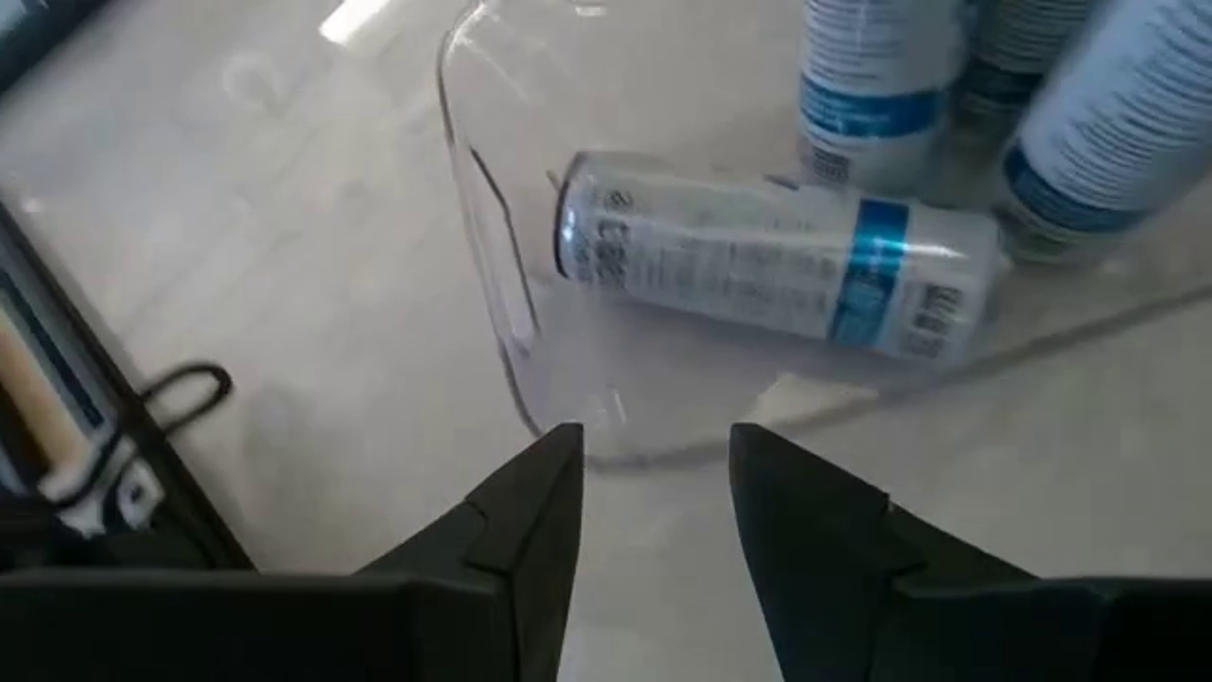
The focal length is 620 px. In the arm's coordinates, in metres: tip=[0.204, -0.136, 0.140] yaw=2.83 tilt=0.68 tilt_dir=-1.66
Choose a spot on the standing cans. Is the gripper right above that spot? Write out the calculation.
Standing cans: pixel (875, 86)
Spot straight below the gripper: (700, 505)
Error right in the image ≈ 0.065 m
Error up in the image ≈ 0.127 m
Image right, in the arm's axes = (cos(yaw), sin(yaw)) = (cos(2.83), sin(2.83)) = (-0.952, 0.307)
Image up, in the arm's axes = (-sin(yaw), cos(yaw)) = (-0.307, -0.952)
Move = error right × image right + error up × image up = 0.065 × (-0.952, 0.307) + 0.127 × (-0.307, -0.952) = (-0.101, -0.101) m
Target = tip + move = (0.204, -0.136) + (-0.101, -0.101) = (0.103, -0.237) m
Length of the move = √((-0.101)² + (-0.101)²) = 0.143 m
Lined up (within 0.02 m)? 0.143 ≥ 0.02, so no
